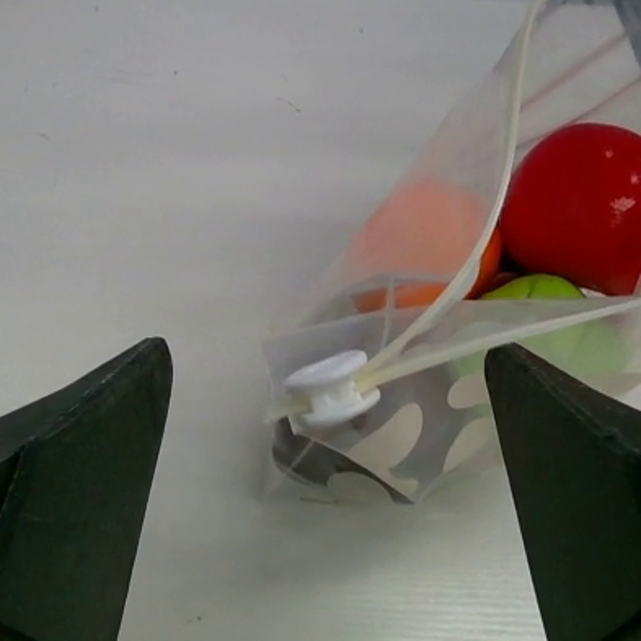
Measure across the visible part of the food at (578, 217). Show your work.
Actual size ≈ 6.5 cm
Endpoints: (557, 274), (614, 126)
Apparent size = √((614 - 557)² + (274 - 126)²) = 159 px
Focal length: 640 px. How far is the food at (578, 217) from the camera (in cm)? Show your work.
Distance = focal length · actual size / apparent size = 640 · 6.5 / 159 = 26.2 cm
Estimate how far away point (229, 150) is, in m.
0.47
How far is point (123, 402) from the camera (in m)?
0.12
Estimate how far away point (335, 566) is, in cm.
29.9
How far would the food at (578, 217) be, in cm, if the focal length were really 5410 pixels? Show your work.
Distance = focal length · actual size / apparent size = 5410 · 6.5 / 159 = 221.2 cm
